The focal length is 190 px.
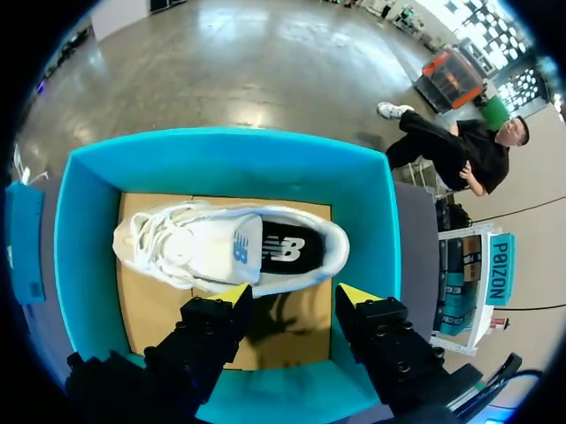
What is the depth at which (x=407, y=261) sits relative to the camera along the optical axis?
1.083 ft

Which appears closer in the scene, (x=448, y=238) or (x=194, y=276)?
(x=194, y=276)

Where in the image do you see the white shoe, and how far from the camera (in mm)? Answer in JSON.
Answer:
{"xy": [231, 248], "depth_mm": 150}

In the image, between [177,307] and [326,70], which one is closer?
[177,307]

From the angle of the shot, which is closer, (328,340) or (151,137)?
(151,137)

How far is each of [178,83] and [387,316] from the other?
185.2 centimetres

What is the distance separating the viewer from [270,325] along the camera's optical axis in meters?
0.237

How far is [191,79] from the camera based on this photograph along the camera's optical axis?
3.525 feet

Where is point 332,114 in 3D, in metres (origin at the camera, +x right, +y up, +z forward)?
(0.301, 0.840, 1.335)

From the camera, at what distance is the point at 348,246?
0.504 feet

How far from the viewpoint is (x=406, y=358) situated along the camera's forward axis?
0.139 ft

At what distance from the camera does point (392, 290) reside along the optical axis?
0.495 ft

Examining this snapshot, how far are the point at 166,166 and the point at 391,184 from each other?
0.767ft

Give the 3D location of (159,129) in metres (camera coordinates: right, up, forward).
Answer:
(-0.964, 0.625, 0.952)

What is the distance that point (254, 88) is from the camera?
1.203 metres

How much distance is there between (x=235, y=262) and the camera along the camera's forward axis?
0.146 meters

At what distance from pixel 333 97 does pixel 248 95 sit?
29.38 inches

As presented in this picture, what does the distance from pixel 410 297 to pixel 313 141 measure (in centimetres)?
37.4
